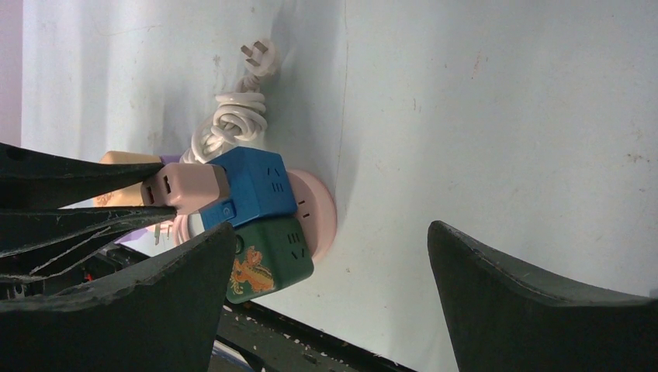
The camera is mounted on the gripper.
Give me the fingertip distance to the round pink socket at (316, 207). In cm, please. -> The round pink socket at (316, 207) is 15.6 cm away.
